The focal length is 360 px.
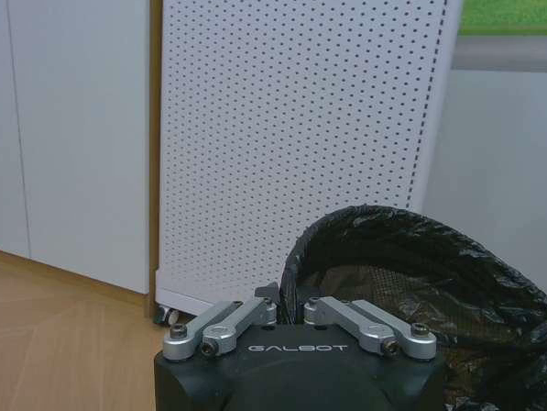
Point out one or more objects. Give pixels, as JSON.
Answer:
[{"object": "bin", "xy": [403, 279]}]

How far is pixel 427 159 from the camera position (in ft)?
2.018

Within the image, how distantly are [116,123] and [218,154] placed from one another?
0.259 meters

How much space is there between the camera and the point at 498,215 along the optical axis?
101.9 centimetres

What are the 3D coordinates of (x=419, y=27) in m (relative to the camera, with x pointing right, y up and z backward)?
(0.228, 0.278, -0.571)

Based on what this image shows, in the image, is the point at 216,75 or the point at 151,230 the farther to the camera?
the point at 151,230

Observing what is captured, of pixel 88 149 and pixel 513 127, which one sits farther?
pixel 513 127

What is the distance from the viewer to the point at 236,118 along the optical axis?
0.711 metres

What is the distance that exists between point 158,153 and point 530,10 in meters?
0.969

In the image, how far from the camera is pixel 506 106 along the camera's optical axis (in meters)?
0.962

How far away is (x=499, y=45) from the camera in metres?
0.941

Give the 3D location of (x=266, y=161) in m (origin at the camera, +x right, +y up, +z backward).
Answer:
(-0.015, 0.084, -0.705)

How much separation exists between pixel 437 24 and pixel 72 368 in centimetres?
90.8

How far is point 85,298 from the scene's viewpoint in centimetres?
96.5

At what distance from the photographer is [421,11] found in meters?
0.565

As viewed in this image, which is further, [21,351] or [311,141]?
[21,351]

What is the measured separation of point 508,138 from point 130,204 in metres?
0.988

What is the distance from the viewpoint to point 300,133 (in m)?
0.670
